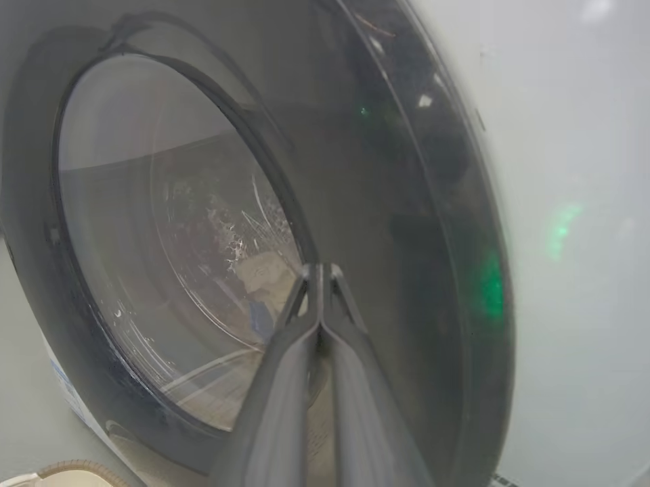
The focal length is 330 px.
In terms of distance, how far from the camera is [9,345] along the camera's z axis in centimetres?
59.3

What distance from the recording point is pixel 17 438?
0.441 metres

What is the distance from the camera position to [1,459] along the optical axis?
40.9 cm

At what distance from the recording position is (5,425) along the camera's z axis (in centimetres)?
45.5

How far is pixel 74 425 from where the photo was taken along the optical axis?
483mm

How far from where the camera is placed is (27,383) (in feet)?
1.735

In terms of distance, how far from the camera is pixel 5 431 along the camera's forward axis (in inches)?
17.55

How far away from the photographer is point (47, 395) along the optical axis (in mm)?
517
